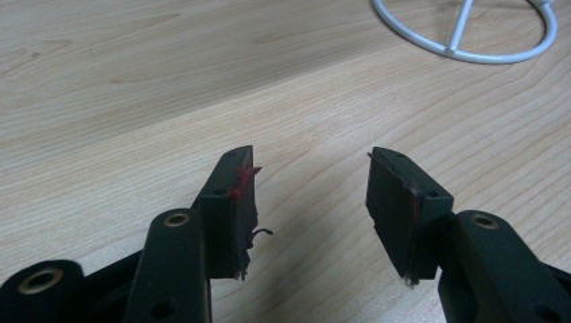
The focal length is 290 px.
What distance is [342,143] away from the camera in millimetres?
154

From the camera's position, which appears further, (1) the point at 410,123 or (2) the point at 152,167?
(1) the point at 410,123

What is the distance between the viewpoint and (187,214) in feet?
0.235

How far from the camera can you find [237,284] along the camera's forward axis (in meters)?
0.114

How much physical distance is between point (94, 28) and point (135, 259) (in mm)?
197

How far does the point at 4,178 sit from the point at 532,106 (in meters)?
0.284

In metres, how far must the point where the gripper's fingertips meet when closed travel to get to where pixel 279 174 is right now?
0.031

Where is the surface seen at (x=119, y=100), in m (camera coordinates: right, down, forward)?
(-0.094, -0.035, 0.164)

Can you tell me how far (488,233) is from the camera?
0.209 ft

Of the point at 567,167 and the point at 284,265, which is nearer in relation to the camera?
the point at 284,265

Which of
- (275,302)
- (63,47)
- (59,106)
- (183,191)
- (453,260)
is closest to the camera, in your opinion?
(453,260)

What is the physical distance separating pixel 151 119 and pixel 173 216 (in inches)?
4.08

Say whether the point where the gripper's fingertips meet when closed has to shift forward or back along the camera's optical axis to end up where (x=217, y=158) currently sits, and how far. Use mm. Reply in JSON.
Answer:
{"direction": "forward", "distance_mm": 32}

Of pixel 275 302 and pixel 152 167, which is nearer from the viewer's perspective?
pixel 275 302

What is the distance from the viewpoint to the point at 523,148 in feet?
0.511

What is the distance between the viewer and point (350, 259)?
4.78 inches

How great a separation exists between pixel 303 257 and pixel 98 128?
0.407 feet

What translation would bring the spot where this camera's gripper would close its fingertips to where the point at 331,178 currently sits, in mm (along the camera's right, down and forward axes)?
(13, 1, 28)

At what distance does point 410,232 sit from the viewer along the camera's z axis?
77mm

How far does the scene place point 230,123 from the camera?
15.8 centimetres

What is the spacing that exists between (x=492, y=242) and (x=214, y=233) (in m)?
0.063

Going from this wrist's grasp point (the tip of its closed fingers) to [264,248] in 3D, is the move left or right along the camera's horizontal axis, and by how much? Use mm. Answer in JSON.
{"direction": "left", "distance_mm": 18}

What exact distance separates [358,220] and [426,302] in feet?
0.132

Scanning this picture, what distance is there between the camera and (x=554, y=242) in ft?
0.422

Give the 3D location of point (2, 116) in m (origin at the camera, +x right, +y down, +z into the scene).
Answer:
(-0.151, -0.024, 0.154)

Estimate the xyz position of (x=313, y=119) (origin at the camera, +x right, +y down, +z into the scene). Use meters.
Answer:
(0.015, -0.024, 0.161)

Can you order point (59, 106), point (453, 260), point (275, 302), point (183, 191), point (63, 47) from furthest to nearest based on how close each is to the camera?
point (63, 47) → point (59, 106) → point (183, 191) → point (275, 302) → point (453, 260)
